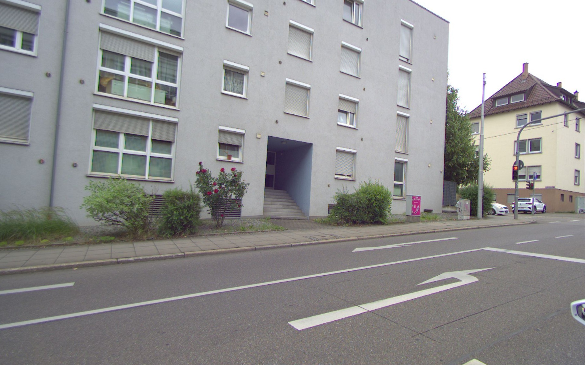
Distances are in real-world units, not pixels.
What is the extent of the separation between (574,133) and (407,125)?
2927cm

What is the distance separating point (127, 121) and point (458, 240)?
12006 millimetres

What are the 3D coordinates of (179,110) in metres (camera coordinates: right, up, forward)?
(-4.51, 2.80, 11.78)

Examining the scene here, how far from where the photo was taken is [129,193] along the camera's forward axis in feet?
28.8

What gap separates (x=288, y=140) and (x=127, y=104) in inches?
283

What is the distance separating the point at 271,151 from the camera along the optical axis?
18967 millimetres

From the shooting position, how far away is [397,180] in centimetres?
1851

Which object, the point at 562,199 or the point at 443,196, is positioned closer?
the point at 443,196

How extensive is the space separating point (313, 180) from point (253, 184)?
3235 mm

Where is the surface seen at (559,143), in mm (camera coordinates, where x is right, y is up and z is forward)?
(28249, 4213, 31983)

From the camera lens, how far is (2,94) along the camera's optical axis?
9286 mm

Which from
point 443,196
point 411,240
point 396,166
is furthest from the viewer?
point 443,196

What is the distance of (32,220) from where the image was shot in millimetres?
8061

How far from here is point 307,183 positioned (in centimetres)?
1508

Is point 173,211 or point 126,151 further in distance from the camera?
point 126,151

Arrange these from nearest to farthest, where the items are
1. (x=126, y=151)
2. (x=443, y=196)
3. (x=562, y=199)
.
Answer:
(x=126, y=151)
(x=443, y=196)
(x=562, y=199)

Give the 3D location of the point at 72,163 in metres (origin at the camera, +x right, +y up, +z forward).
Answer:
(-7.43, 0.69, 10.04)

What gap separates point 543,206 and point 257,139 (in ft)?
109

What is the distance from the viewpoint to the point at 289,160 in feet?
55.0

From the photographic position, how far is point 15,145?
30.6 ft

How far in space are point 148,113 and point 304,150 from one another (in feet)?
24.2

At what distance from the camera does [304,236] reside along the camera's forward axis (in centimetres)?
968

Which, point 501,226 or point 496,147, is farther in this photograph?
point 496,147
